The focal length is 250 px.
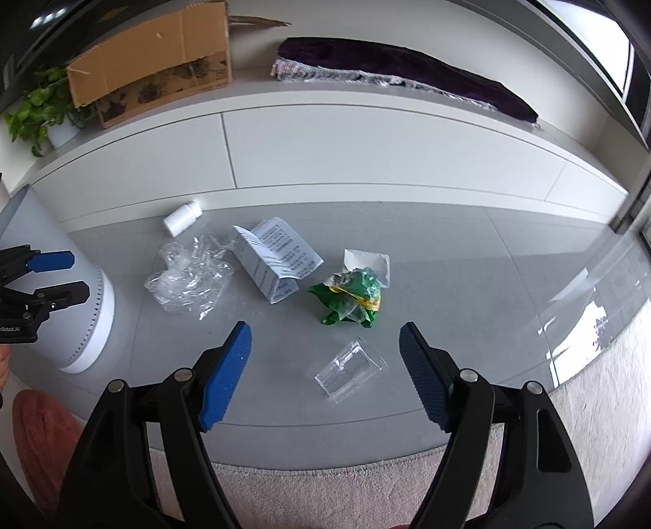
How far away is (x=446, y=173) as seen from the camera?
47.4 cm

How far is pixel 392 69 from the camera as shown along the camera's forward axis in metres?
0.37

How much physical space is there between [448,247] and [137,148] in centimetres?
65.6

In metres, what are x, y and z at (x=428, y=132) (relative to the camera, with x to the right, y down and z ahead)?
(0.195, -0.243, 0.398)

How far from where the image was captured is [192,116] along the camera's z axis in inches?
13.07

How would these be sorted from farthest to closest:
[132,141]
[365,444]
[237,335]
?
[132,141] → [365,444] → [237,335]

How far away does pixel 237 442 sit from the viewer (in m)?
0.25

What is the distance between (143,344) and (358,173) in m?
0.50

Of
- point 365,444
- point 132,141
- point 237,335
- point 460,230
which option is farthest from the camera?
point 460,230

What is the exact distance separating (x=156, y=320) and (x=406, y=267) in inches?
17.63

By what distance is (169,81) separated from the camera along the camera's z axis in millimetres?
314

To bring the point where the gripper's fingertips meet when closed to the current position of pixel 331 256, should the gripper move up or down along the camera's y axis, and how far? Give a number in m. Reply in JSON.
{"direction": "up", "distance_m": 0.046}

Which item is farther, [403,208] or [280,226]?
[403,208]

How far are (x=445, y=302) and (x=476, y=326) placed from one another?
72mm

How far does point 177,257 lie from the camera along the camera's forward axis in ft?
1.25

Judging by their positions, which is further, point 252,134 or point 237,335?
point 252,134

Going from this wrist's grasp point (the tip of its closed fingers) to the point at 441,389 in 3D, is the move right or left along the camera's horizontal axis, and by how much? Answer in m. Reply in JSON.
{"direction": "right", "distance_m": 0.037}

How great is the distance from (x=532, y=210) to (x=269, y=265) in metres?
0.77

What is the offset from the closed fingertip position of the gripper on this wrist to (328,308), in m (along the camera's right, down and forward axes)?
(0.004, 0.035, 0.249)

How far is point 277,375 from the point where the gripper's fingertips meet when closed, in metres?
0.23

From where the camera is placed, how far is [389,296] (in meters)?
0.39

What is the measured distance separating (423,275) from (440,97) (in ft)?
1.20

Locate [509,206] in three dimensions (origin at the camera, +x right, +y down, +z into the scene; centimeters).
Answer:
(51.8, -15.7, 55.1)

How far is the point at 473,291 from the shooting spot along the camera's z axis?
40.0 cm

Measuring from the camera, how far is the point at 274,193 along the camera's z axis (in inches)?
19.30

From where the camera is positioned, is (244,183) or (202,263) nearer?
(202,263)

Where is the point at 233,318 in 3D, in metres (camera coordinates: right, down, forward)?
(-0.141, 0.088, 0.360)
